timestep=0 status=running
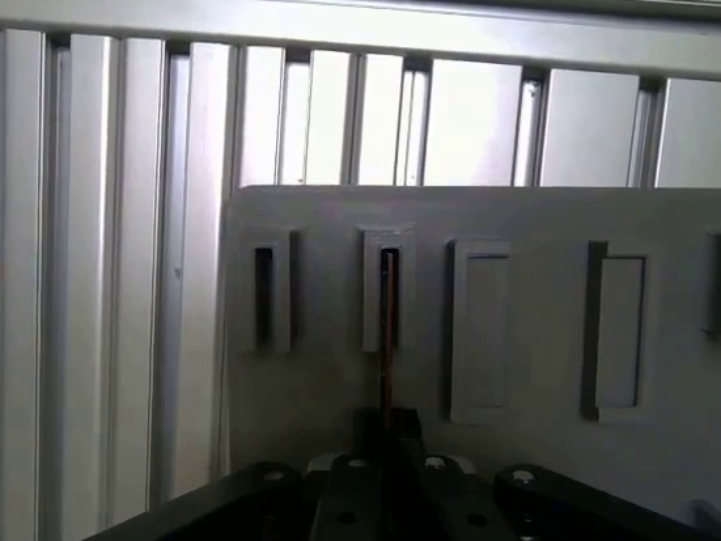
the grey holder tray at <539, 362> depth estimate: 17.0 centimeters.
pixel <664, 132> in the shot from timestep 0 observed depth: 17.6 centimeters.
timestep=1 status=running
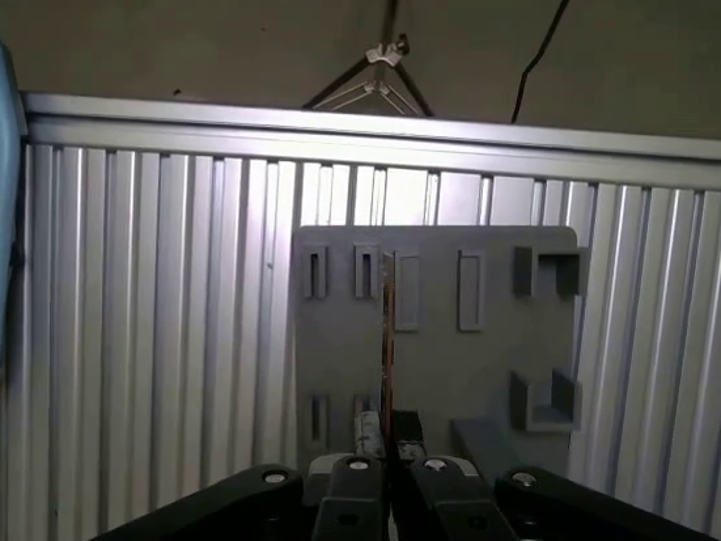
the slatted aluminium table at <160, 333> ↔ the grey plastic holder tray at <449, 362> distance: 21.8 centimeters.
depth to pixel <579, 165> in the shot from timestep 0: 17.6 centimeters.
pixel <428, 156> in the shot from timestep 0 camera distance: 17.4 centimeters.
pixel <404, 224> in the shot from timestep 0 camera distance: 16.5 centimeters.
